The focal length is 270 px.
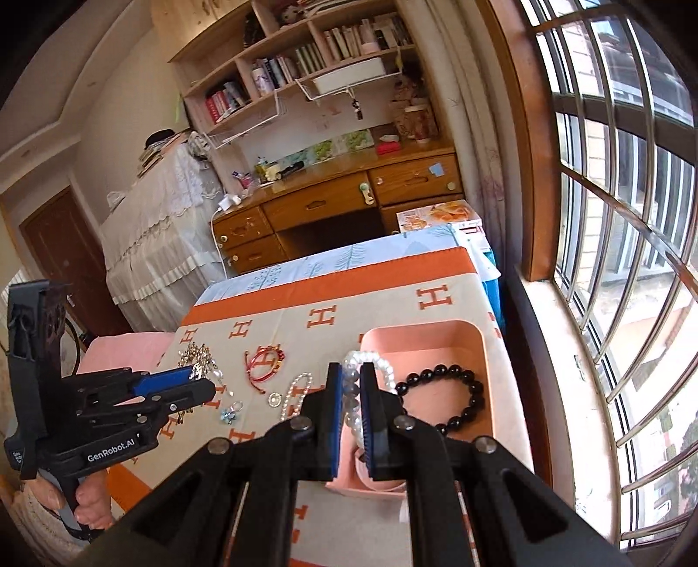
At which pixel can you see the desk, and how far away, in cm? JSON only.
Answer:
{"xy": [340, 201], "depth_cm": 101.8}

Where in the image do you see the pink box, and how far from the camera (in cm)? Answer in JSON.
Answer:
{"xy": [475, 340], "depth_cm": 25.8}

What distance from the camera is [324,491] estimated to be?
212 millimetres

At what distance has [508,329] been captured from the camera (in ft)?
3.141

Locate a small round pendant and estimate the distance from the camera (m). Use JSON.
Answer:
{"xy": [274, 399], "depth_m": 0.323}

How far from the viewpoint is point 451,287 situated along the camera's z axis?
14.52 inches

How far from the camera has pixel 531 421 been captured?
0.660 metres

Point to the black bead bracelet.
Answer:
[444, 397]

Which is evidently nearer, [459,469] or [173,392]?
[459,469]

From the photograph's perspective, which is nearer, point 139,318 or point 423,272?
point 423,272

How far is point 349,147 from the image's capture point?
133.3 cm

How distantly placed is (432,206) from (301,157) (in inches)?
38.17

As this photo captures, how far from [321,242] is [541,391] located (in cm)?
113.6

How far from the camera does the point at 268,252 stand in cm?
125.2

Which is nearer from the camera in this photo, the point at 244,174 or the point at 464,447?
the point at 464,447

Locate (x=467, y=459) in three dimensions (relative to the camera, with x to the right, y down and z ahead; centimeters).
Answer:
(3.5, 4.7, 6.3)

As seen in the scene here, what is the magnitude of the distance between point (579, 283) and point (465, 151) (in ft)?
1.909

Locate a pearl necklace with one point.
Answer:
(296,392)

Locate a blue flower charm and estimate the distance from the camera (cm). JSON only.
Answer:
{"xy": [229, 414], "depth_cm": 31.4}

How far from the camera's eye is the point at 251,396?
340 millimetres

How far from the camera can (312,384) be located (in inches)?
12.76

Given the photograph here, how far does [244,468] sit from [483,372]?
241 millimetres

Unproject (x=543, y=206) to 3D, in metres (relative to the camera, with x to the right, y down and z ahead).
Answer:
(0.559, -0.273, 0.585)
